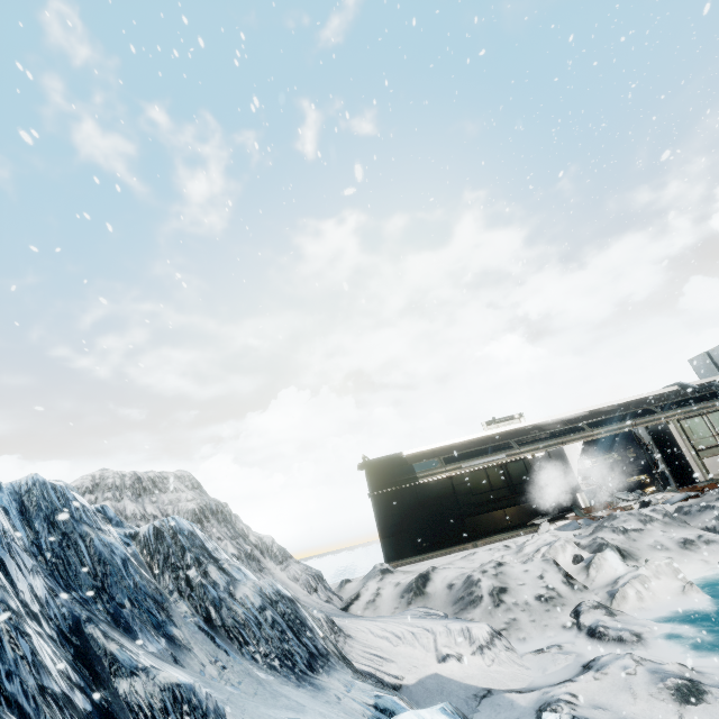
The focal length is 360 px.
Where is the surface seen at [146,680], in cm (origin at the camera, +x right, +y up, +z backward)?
(-219, -330, -370)

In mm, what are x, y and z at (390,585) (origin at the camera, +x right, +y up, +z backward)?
(951, -6971, -11070)

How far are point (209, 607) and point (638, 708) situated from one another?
5.93 meters

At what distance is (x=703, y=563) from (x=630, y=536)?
5.50 feet

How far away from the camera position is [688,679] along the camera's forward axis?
16.0 ft

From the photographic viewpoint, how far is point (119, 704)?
344 cm

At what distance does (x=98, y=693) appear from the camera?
348cm

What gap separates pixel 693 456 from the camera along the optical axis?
1588 cm

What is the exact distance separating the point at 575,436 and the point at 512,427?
10.9 feet

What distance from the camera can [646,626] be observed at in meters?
6.90

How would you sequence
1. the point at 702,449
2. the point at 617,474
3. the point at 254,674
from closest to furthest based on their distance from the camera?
the point at 254,674 → the point at 702,449 → the point at 617,474

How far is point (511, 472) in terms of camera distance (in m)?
15.9

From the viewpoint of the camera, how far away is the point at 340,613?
374 inches

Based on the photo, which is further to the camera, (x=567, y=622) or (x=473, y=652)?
(x=567, y=622)

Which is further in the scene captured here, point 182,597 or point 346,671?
point 182,597

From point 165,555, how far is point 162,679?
264 centimetres

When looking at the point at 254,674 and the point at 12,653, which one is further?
the point at 254,674

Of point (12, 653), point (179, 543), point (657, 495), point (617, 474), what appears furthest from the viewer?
point (617, 474)

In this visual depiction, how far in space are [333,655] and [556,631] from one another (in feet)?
17.4

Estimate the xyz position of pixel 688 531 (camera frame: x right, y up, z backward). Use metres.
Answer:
(9.80, -5.14, -10.72)

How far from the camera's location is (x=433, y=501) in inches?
614

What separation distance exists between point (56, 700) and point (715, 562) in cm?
1333

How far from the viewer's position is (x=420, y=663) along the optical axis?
6.65 metres
